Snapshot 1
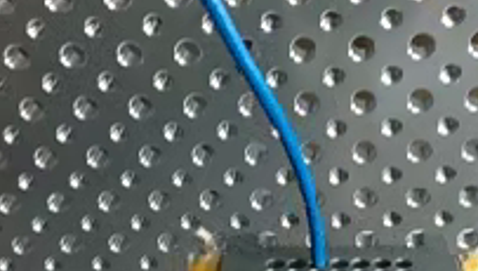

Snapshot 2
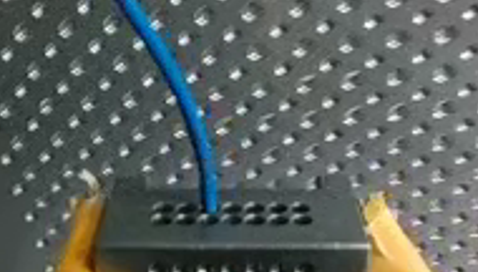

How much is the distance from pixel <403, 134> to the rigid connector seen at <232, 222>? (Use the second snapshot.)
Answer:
around 9.9 in
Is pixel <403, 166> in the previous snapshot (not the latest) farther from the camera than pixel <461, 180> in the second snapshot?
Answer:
no
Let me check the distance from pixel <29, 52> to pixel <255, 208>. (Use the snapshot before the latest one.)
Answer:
around 3.9 in
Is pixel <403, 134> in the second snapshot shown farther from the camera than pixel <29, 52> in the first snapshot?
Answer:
yes
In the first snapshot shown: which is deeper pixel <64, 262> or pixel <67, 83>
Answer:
pixel <64, 262>
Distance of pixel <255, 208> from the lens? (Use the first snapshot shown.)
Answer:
around 10.9 in
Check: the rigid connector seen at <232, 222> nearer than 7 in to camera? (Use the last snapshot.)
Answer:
yes
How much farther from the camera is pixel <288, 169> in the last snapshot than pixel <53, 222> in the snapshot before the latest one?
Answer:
3.1 in
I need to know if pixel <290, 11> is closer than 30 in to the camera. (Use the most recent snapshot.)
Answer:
yes
